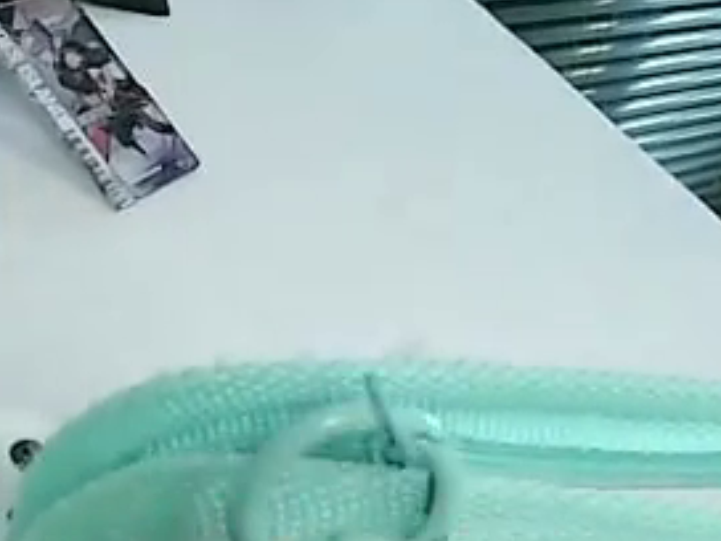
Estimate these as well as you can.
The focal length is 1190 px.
Please identify which of the spot at column 218, row 266 and the spot at column 261, row 481 is nearest the camera.
=> spot at column 261, row 481
Please identify which of the spot at column 213, row 141 and the spot at column 11, row 340 is nearest the camera.
=> spot at column 11, row 340
Please identify which of the spot at column 35, row 338 and the spot at column 467, row 6 is nearest the camera.
=> spot at column 35, row 338
What's the z-distance of the spot at column 573, row 364 from the camera? I need it in millimeters. Just the number.
=> 474
how far is it the spot at column 467, row 6 to the spot at column 35, row 338
I need it in millimeters. Just the number.
=> 336
